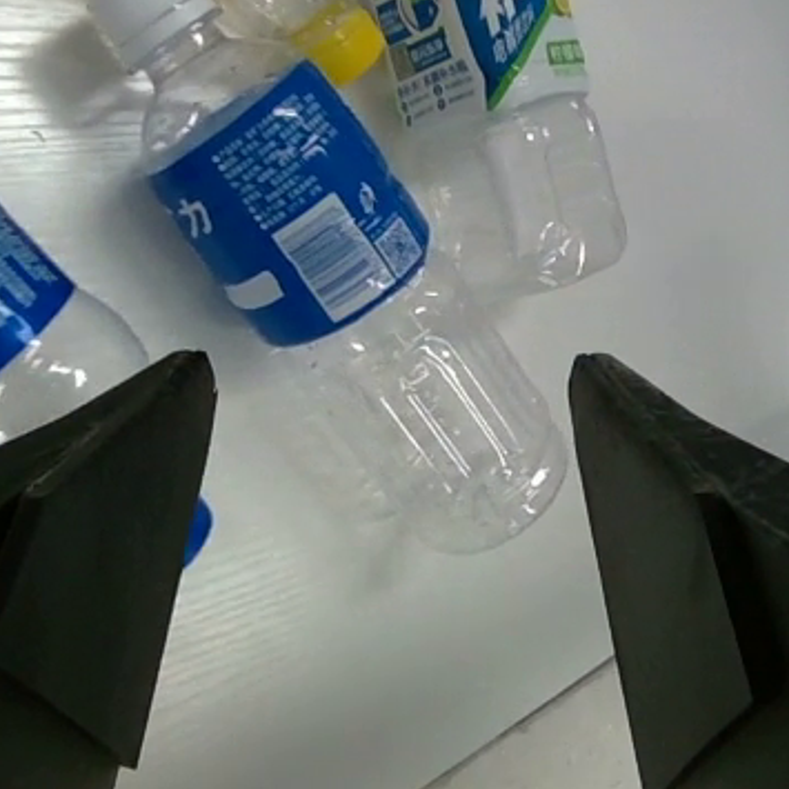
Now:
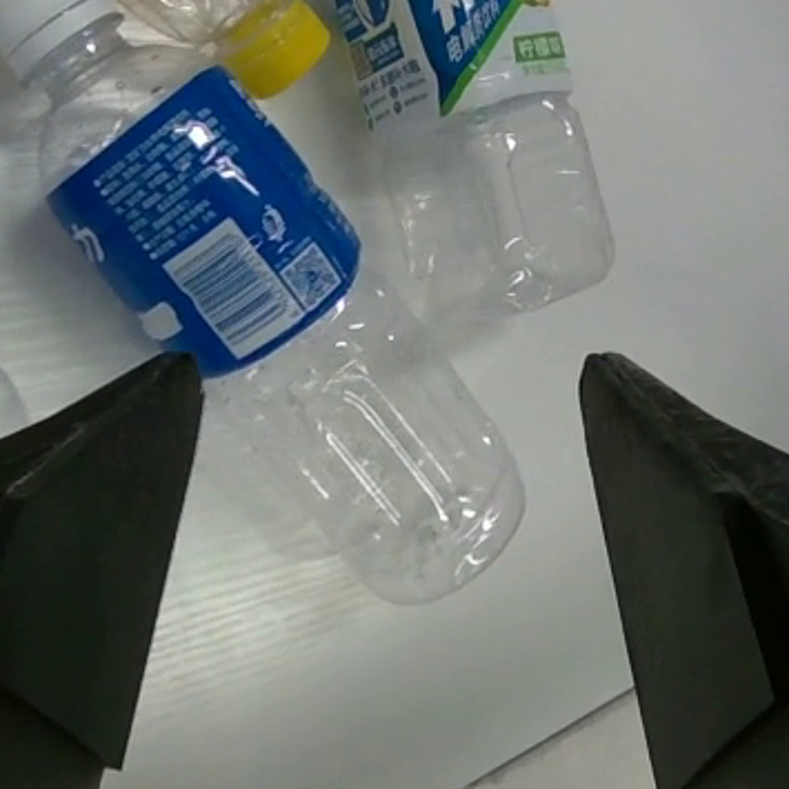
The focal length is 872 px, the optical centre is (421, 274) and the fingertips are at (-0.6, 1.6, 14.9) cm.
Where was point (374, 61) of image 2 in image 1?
[417, 62]
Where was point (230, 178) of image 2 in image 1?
[332, 157]
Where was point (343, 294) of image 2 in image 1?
[422, 264]
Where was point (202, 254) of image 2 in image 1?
[308, 225]
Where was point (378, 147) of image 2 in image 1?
[416, 142]
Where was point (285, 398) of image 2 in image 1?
[372, 359]
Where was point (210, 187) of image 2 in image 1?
[317, 164]
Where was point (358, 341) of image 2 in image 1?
[436, 307]
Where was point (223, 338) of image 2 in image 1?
[322, 303]
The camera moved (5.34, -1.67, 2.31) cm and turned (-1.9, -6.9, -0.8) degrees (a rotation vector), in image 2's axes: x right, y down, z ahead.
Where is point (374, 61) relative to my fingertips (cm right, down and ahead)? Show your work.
In image 1: (417, 62)
Lens distortion: small
Corrected for the turn = (417, 62) rotated by (1.9, 6.9, 0.8) degrees = (526, 30)
Parallax in x = 526 - 374 = 152 px
Pixels from centre = 526 - 421 = 105 px
Depth = (focal length · move right - pixels from centre · move ahead) / parallax = (872 · 5.34 - 105 · 2.31) / 152 = (4656.48 - 242.55) / 152 = 4413.93 / 152 = 29.0 cm
Right of the camera = (x - centre x) · depth / focal length = (374 - 421) · 29.0 / 872 = -1.6 cm
Down from the camera = (y - centre y) · depth / focal length = (61 - 274) · 29.0 / 872 = -7.1 cm
From the fingertips = (right, down, depth) - fingertips = (-1.6, -7.1, 29.0) - (-0.6, 1.6, 14.9) = (-1.0, -8.7, 14.1) cm
Would the fingertips close on that exact spot? no
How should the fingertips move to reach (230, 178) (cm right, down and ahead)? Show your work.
In image 1: (332, 157)
Lens distortion: small
Corrected for the turn = (332, 157) rotated by (1.9, 6.9, 0.8) degrees = (439, 128)
Parallax in x = 439 - 230 = 209 px
Pixels from centre = 439 - 421 = 18 px
Depth = (focal length · move right - pixels from centre · move ahead) / parallax = (872 · 5.34 - 18 · 2.31) / 209 = (4656.48 - 41.58) / 209 = 4614.9 / 209 = 22.1 cm
Right of the camera = (x - centre x) · depth / focal length = (230 - 421) · 22.1 / 872 = -4.8 cm
Down from the camera = (y - centre y) · depth / focal length = (178 - 274) · 22.1 / 872 = -2.4 cm
From the fingertips = (right, down, depth) - fingertips = (-4.8, -2.4, 22.1) - (-0.6, 1.6, 14.9) = (-4.2, -4.0, 7.2) cm
Would the fingertips close on that exact spot? no
